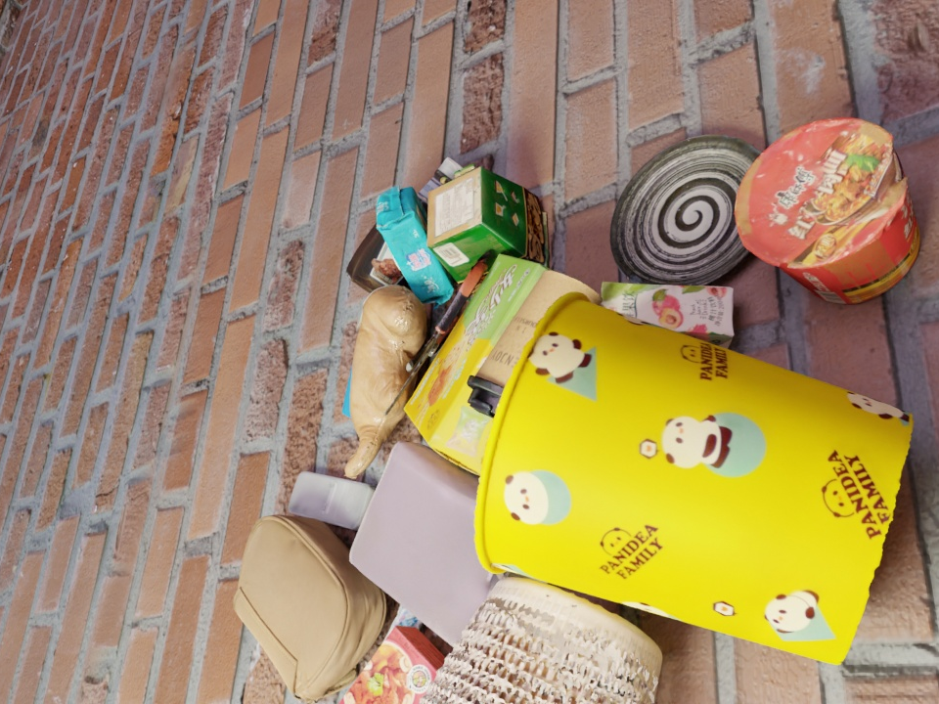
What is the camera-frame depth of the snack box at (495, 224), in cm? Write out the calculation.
Edges: (427, 224), (546, 225)
Real span across the line of sight ≈ 13.7 cm
Span in pixels = √((546 - 427)² + (225 - 224)²) = 119 px
Focal length ≈ 900 px
Depth = focal length · real span / span in pixels = 900 · 13.7 / 119 = 103.6 cm
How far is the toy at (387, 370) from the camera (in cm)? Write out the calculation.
Edges: (400, 285), (355, 479)
Real span across the line of sight ≈ 23.1 cm
Span in pixels = √((400 - 355)² + (479 - 285)²) = 199 px
Depth = focal length · real span / span in pixels = 900 · 23.1 / 199 = 104.5 cm
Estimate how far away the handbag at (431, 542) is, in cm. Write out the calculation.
Edges: (369, 502), (496, 581)
Real span across the line of sight ≈ 14.6 cm
Span in pixels = √((496 - 369)² + (581 - 502)²) = 150 px
Depth = focal length · real span / span in pixels = 900 · 14.6 / 150 = 87.6 cm
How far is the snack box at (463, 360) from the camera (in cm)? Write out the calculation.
Edges: (507, 255), (442, 455)
Real span across the line of sight ≈ 21.7 cm
Span in pixels = √((507 - 442)² + (455 - 255)²) = 210 px
Depth = focal length · real span / span in pixels = 900 · 21.7 / 210 = 93.0 cm
